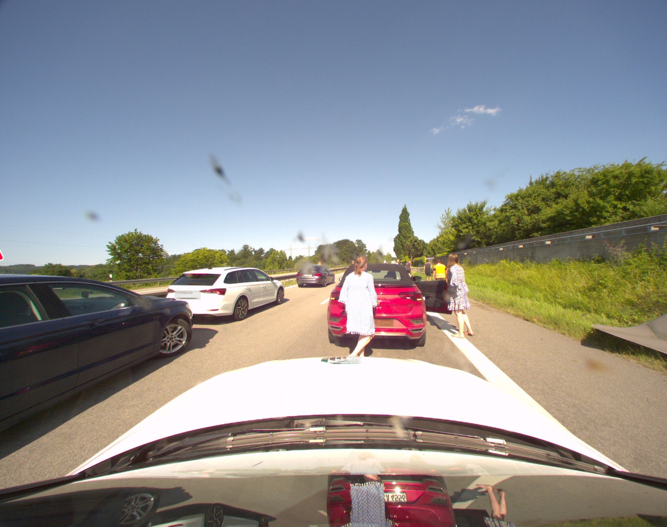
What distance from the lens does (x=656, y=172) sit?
10289 millimetres

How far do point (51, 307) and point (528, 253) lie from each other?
62.9 ft

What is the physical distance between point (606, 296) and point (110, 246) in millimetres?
41462

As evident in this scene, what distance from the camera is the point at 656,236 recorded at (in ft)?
26.6

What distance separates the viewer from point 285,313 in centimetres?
762

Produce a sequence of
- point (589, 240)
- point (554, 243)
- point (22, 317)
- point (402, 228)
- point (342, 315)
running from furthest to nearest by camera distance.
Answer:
point (402, 228)
point (554, 243)
point (589, 240)
point (342, 315)
point (22, 317)

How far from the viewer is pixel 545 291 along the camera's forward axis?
996cm

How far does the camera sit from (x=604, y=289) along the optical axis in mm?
7700

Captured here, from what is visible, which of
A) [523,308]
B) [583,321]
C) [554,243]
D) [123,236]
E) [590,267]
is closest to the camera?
[583,321]

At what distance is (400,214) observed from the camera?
6122 centimetres

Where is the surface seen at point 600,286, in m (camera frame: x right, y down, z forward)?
(8.43, 0.77, 8.03)

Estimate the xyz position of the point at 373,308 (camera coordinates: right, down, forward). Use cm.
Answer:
(58, 75, 413)

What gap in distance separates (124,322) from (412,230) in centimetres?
6154

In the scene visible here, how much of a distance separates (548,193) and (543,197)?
1.76ft

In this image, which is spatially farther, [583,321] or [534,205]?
[534,205]

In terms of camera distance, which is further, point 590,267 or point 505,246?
point 505,246

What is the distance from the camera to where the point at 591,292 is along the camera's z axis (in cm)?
809

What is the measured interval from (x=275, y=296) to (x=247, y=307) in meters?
1.94

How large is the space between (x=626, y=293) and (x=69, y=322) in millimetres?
12272

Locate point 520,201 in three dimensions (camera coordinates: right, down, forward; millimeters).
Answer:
(12146, -3963, 16581)

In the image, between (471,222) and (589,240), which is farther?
(471,222)

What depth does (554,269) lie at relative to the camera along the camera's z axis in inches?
450

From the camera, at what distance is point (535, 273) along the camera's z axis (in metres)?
12.0
